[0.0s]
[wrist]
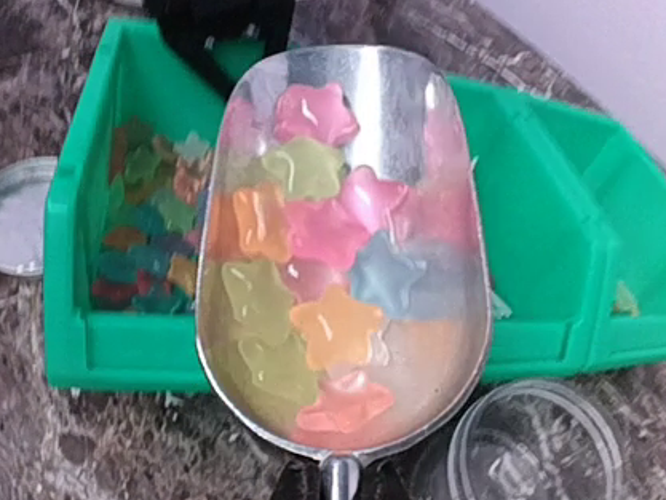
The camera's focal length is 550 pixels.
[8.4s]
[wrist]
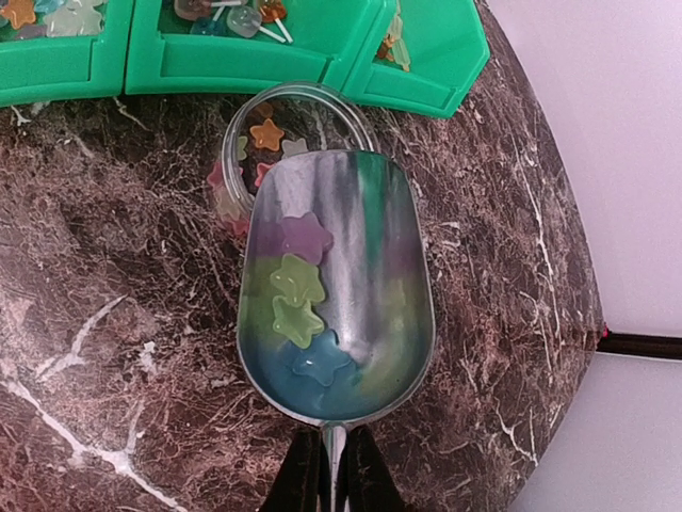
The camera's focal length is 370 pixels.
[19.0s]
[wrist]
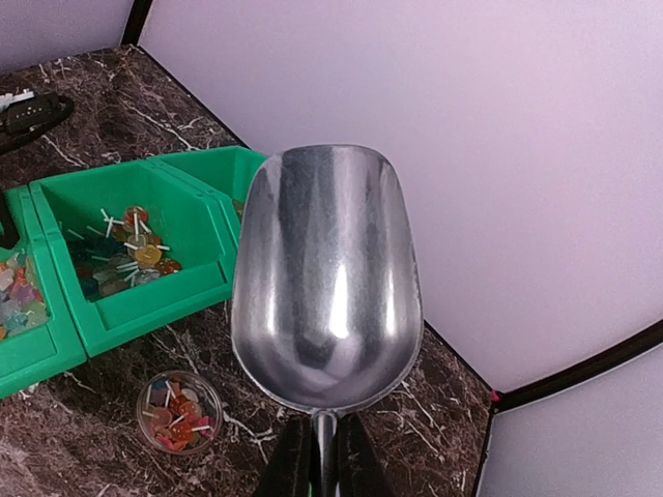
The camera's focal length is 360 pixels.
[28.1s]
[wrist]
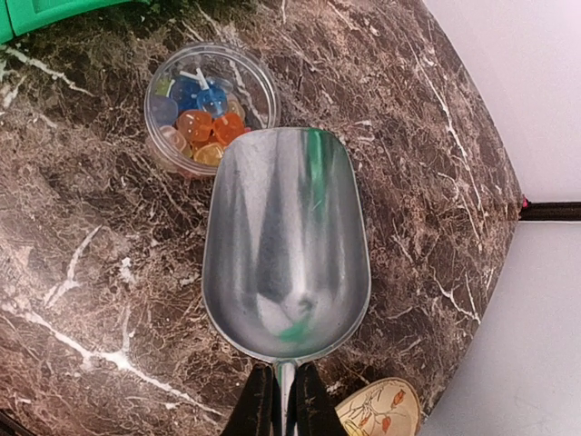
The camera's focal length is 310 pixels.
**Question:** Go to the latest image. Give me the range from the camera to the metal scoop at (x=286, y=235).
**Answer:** Depth: 0.112 meters.

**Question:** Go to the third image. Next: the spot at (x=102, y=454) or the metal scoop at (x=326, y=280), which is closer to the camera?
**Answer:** The metal scoop at (x=326, y=280), I think.

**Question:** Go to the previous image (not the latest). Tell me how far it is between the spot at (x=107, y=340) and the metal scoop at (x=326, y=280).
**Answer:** Straight line: 0.146 meters.

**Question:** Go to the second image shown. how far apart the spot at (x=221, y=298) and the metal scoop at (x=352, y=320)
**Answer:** Just about 0.127 meters.

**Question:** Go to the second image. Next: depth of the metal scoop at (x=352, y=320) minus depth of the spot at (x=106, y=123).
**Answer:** Depth difference is -0.072 meters.

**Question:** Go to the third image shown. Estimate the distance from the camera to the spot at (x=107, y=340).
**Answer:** Roughly 0.170 meters.

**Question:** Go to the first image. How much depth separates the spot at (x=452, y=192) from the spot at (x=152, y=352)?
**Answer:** My estimate is 0.073 meters.

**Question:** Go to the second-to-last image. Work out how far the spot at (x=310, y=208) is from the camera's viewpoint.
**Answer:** About 0.110 meters from the camera.

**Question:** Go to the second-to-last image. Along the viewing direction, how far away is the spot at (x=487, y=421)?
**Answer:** 0.607 meters.

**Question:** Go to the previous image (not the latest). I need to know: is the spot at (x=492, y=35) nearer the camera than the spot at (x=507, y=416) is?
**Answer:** yep

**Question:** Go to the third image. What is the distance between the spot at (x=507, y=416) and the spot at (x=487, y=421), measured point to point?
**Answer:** Looks like 0.111 meters.

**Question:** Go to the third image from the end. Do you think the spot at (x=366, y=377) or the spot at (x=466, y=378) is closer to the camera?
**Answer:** Closer: the spot at (x=366, y=377)

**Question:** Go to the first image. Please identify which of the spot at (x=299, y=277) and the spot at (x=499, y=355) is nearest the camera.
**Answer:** Going with the spot at (x=299, y=277).

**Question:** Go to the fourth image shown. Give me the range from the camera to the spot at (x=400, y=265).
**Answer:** It's 0.325 meters away.

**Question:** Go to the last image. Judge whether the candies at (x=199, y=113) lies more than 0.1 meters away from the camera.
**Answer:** yep

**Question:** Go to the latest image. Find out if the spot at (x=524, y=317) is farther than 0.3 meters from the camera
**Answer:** yep

